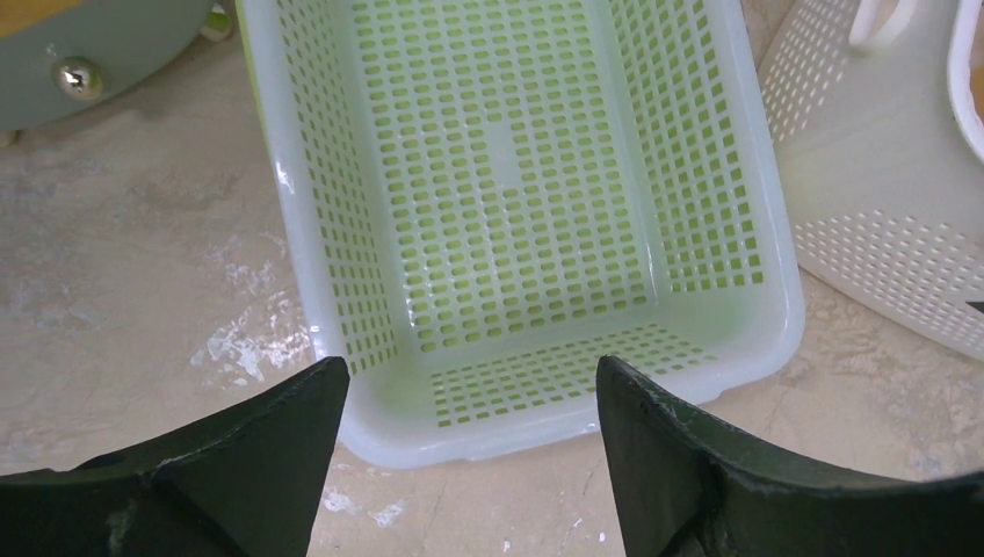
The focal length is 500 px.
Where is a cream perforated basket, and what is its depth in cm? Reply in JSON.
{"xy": [521, 147], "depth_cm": 36.3}
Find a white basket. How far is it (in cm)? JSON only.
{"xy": [866, 66], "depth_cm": 25.2}
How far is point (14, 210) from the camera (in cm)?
32.5
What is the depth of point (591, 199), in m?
0.367
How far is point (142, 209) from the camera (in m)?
0.335
